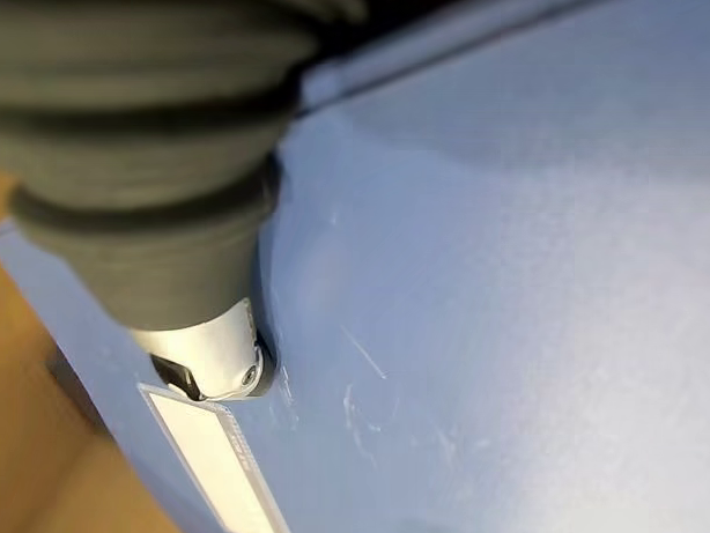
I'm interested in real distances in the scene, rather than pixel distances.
Question: how far apart point 316,195 and point 5,126
Reply in plain English.
Answer: approx 0.059 m

Question: how far apart point 248,333 and point 123,302
Reply in plain English.
Answer: approx 0.036 m

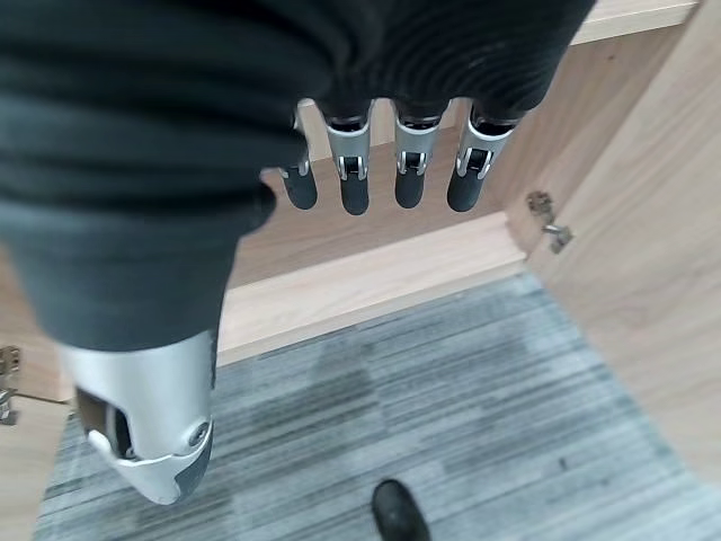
Question: how far apart point 347,140 and point 643,83
Reply in plain English.
Answer: approx 0.427 m

Question: how far apart point 154,315 and point 624,224
Reply in plain English.
Answer: approx 0.566 m

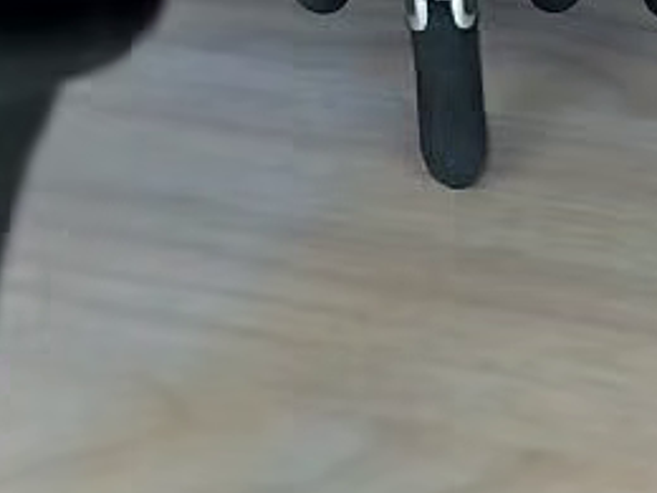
Question: how far apart point 56,69 and point 400,188
Reply in plain English.
Answer: approx 0.124 m

Question: how far apart point 506,188 and point 99,241
Reply in plain English.
Answer: approx 0.091 m

